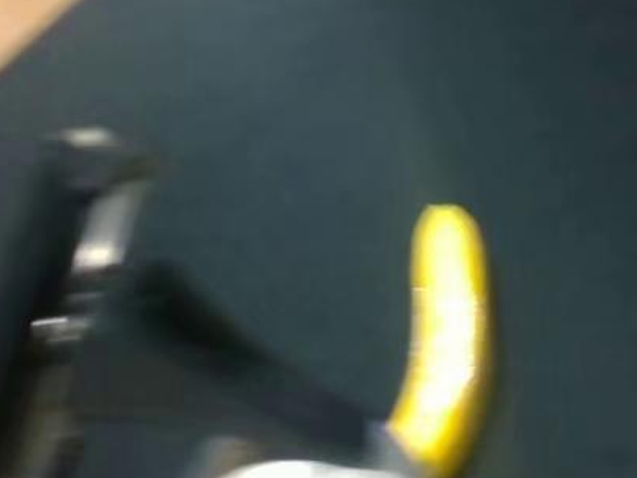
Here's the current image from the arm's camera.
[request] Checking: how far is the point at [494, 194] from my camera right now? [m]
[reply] Around 0.518 metres
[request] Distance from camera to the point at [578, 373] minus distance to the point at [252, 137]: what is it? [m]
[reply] Around -0.126 metres
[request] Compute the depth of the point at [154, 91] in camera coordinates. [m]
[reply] Around 0.631 metres
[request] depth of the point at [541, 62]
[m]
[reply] Around 0.546 metres
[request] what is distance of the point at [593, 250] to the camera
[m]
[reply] Around 0.486 metres
